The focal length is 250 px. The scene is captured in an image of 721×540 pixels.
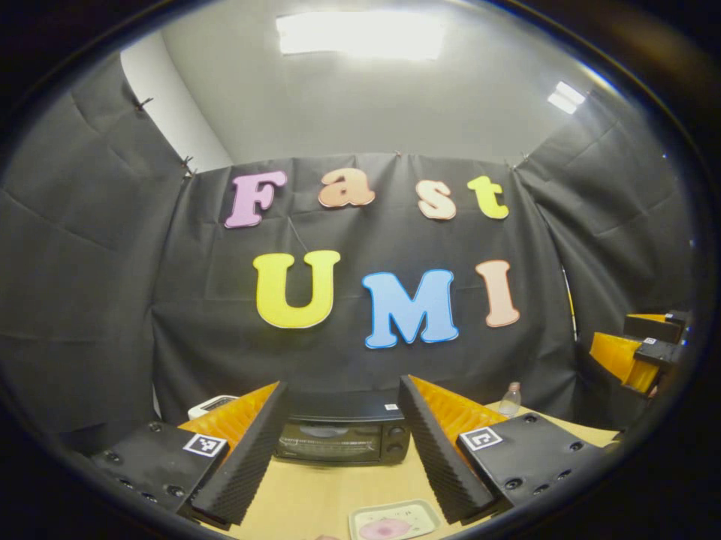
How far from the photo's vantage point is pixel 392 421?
18.20 inches

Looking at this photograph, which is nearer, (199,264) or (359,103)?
(199,264)

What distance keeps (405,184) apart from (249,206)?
77.2cm

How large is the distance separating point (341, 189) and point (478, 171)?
825 mm

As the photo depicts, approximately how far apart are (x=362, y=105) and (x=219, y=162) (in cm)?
175.3

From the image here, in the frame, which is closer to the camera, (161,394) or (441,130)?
(161,394)

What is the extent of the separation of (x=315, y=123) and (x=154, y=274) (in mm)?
2279

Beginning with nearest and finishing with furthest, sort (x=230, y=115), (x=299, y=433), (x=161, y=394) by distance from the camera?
(x=299, y=433)
(x=161, y=394)
(x=230, y=115)

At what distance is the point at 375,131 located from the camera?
2.175 metres

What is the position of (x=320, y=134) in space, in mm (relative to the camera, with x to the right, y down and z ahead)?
(-398, -1704, 2233)

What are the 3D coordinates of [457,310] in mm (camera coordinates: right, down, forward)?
(394, 184, 906)

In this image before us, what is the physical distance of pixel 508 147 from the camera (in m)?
2.021

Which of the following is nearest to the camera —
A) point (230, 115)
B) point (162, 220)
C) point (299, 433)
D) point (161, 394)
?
point (299, 433)

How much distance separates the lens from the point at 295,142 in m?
2.315

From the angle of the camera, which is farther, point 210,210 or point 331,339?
point 210,210

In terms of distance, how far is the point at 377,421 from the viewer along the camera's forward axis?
465 millimetres

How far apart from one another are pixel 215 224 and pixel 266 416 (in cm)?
114.9

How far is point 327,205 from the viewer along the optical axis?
1.048 meters

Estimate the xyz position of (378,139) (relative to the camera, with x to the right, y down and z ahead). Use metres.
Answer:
(0.240, -1.628, 2.272)

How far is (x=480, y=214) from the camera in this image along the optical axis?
3.524 feet

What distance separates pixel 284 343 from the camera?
0.828 m

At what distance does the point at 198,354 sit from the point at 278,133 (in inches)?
102.65

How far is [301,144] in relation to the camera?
2353 millimetres
